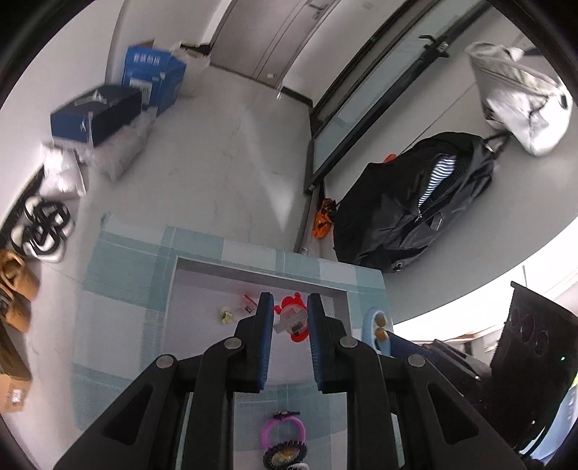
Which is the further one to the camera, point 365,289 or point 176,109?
point 176,109

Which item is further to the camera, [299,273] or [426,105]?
[426,105]

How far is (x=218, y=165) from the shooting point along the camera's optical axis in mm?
934

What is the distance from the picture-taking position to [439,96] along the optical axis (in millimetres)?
516

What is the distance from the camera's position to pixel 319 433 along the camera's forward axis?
19.8 centimetres

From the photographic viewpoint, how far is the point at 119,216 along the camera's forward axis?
23.13 inches

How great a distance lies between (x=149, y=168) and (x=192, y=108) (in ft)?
1.995

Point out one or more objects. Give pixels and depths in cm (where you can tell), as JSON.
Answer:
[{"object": "pink ring", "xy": [284, 432]}, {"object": "black jacket", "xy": [415, 213], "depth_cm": 39.8}, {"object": "open grey box", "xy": [251, 275], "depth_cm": 20.0}]

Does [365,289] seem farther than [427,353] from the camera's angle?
Yes

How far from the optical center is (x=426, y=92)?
0.569 meters

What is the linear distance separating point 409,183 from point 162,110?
4.016 ft

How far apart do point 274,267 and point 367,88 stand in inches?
45.17

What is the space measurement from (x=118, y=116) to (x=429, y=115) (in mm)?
1113

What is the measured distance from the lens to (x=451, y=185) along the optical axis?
1.188 ft

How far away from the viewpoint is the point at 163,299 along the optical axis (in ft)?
0.645

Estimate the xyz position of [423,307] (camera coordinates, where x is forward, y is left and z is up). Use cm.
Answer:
(45.2, -32.6, -14.7)

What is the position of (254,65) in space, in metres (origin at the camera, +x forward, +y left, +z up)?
(1.624, 0.333, 1.760)

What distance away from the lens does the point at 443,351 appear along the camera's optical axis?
14.5cm
